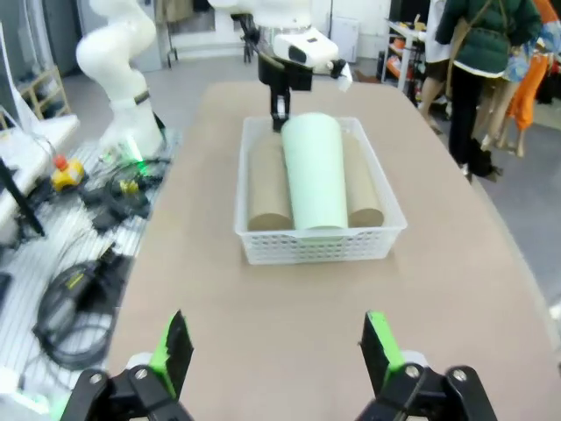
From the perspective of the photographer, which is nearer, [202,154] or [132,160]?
[202,154]

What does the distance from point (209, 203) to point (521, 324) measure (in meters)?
0.52

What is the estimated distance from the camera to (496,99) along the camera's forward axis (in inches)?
64.71

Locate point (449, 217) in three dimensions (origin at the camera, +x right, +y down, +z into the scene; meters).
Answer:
(0.280, -0.006, 0.484)

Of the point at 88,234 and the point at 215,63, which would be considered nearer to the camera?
the point at 88,234

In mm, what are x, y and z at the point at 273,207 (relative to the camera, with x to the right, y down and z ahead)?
(-11, -18, 398)

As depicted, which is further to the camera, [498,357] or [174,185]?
[174,185]

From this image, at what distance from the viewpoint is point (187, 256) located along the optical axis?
1.425 ft

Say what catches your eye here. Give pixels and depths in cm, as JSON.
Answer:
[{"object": "basket", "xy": [316, 243], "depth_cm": 38.9}]

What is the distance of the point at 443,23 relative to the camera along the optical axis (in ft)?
4.59

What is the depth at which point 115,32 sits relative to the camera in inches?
22.41

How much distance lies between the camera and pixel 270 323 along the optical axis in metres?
0.36

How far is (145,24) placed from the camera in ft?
2.10

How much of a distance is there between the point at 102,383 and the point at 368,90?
3.075ft

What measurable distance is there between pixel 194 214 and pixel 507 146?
111.61 inches

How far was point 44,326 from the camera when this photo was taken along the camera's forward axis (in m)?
0.43

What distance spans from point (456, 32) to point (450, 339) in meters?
1.80

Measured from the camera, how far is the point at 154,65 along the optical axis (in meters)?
3.40
